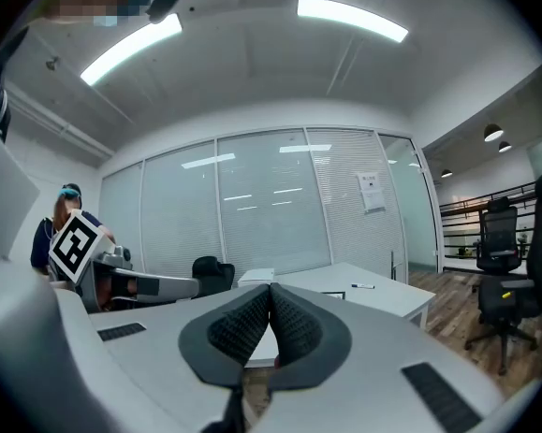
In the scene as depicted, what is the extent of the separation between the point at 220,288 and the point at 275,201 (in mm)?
1019

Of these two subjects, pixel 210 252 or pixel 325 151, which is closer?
pixel 210 252

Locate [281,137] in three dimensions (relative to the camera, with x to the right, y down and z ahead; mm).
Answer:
(133, -997, 1631)

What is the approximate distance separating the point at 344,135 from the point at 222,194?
1.804m

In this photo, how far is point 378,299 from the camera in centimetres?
59.0

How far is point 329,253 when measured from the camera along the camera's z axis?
148.7 centimetres

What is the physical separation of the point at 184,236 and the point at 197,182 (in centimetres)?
64.4

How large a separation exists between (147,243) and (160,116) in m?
1.988

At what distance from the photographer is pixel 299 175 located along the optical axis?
157.6 centimetres

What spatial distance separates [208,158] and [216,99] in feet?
3.405

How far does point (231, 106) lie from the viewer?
166.3cm

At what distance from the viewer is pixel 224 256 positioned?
145.7cm

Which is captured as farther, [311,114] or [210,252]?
[311,114]

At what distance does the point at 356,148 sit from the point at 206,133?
2.034 m

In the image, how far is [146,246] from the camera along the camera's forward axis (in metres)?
1.447

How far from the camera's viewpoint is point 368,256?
4.929ft

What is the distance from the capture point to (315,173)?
158.4 centimetres

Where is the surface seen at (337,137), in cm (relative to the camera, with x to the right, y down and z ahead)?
(90.3, -105.7, 167.0)

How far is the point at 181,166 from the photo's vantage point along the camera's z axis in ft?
5.125

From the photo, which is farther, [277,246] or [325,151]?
[325,151]

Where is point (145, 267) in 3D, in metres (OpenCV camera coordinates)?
(-1.615, 0.667, 1.417)
